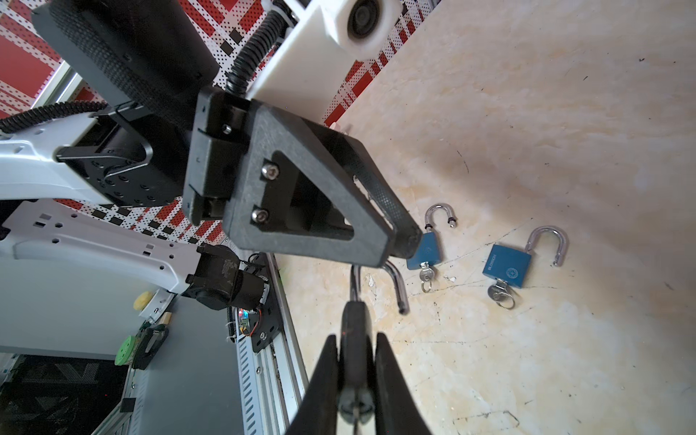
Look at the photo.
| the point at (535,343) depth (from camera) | 23 centimetres |
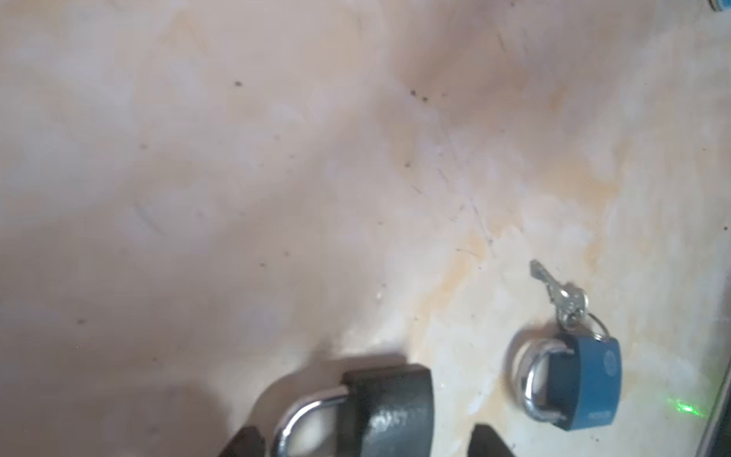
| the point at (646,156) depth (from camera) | 22 centimetres |
